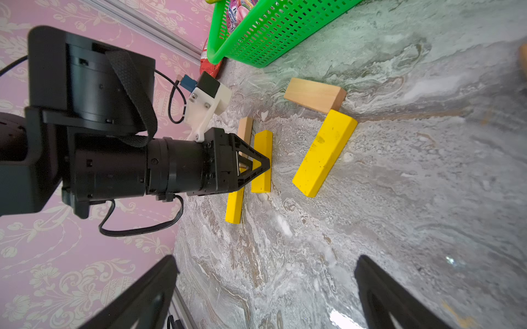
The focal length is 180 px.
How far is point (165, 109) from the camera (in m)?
0.629
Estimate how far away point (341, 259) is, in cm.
17.7
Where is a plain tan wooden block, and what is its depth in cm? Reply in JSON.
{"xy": [319, 96], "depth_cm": 22.0}
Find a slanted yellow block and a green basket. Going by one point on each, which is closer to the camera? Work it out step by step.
Slanted yellow block: pixel (339, 125), depth ≈ 19.1 cm
Green basket: pixel (279, 23), depth ≈ 24.0 cm
Comparison: 19.1 < 24.0
Closer: slanted yellow block
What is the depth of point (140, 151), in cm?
17.3
